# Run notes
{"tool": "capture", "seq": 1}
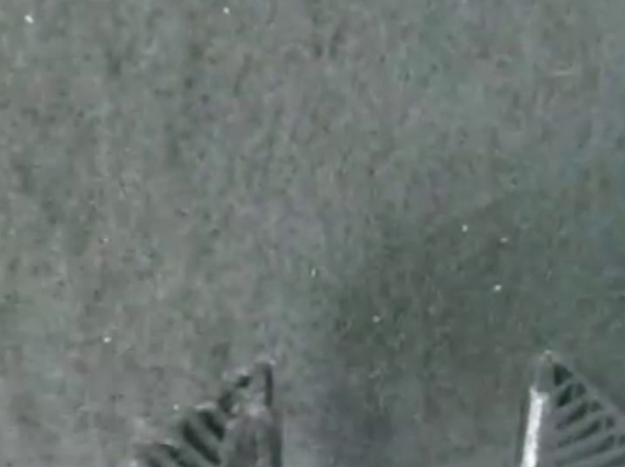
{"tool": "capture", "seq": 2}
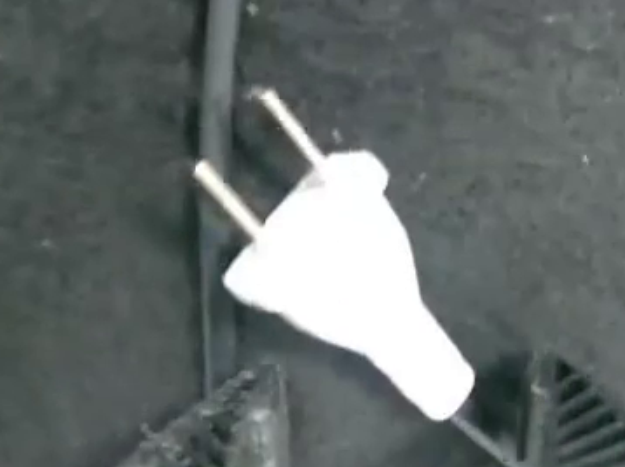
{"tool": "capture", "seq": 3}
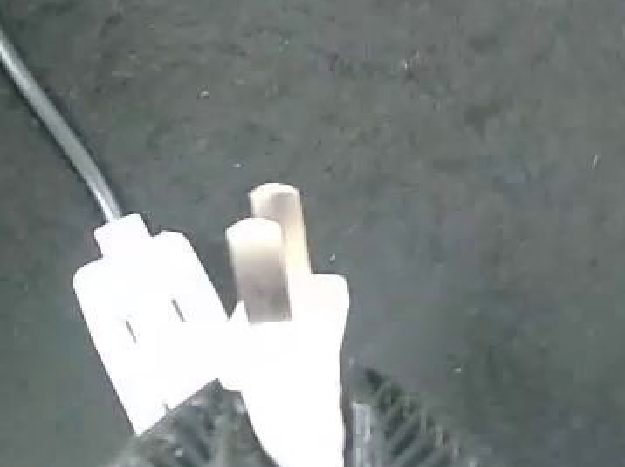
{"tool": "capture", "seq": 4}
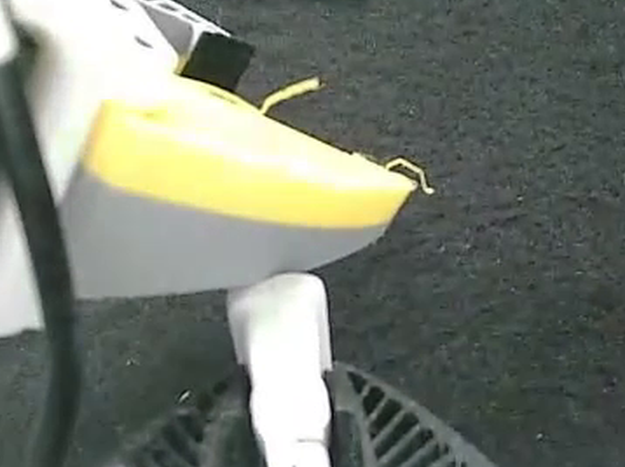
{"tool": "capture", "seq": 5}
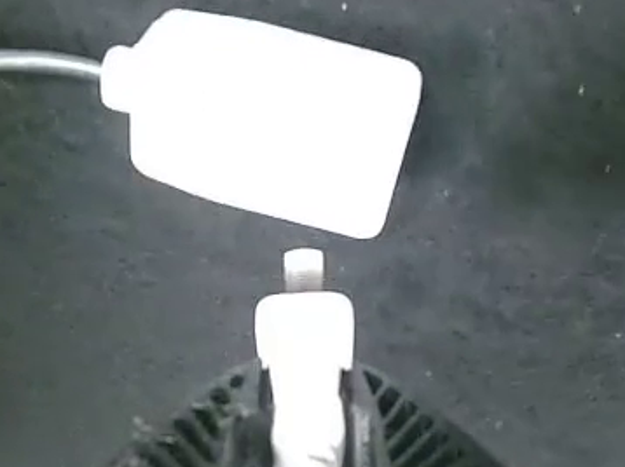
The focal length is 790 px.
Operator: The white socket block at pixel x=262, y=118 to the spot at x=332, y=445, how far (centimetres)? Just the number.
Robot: 5.6
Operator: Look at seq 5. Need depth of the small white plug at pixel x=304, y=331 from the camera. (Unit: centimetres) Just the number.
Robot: 12.9
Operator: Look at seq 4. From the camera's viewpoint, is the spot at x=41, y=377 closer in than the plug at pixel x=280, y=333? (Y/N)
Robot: N
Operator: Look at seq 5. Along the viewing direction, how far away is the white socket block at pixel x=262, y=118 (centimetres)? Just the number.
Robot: 13.8
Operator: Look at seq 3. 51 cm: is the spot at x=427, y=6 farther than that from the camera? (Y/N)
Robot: N
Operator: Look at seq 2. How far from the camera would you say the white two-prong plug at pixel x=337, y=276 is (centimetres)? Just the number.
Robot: 10.9
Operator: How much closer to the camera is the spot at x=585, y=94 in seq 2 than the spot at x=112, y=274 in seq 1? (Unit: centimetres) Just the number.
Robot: 2.1
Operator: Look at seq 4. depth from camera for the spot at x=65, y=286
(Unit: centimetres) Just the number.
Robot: 9.5
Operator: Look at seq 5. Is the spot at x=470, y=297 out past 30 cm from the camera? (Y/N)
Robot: N
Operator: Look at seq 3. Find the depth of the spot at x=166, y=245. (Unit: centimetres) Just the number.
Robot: 19.6
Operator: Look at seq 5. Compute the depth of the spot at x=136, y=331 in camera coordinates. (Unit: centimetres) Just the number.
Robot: 19.8
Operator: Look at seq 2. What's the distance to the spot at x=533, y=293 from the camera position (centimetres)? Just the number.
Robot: 12.1
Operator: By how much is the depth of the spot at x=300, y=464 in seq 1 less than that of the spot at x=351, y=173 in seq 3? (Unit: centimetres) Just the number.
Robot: 7.1
